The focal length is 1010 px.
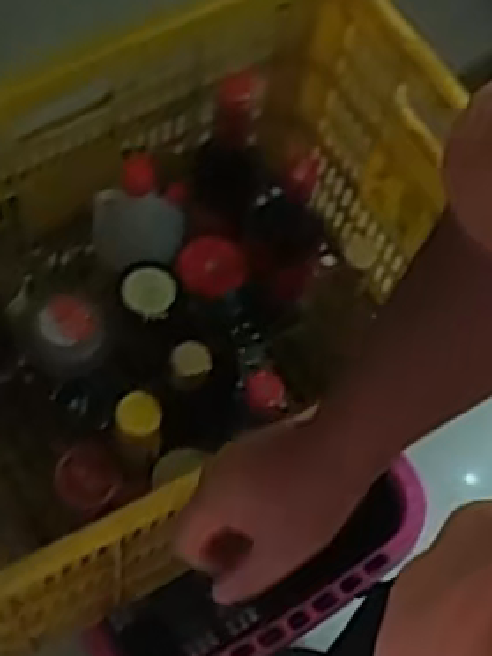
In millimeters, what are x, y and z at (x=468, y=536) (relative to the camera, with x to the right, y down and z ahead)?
(131, 125, 608)

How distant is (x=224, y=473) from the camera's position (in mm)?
609

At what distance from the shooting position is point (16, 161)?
880 millimetres

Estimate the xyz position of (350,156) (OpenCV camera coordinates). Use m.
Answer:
(0.098, -0.163, 0.991)

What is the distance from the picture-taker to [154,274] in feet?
3.039

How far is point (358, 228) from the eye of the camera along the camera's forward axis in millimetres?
1042

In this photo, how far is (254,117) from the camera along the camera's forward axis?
1.011m

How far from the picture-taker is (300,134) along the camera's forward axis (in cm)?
103.4

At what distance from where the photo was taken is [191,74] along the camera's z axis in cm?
90.2

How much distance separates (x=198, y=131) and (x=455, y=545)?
526 millimetres

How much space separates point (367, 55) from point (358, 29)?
0.079 feet

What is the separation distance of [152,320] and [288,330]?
14.8 cm

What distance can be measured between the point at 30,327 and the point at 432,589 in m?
0.511

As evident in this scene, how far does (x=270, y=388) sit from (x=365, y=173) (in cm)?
27.5

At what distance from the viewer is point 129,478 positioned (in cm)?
86.2

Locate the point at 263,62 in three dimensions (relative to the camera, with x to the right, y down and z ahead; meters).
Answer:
(0.014, -0.242, 0.946)

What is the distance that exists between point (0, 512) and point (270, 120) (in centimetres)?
46.5

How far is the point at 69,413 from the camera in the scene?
908 millimetres
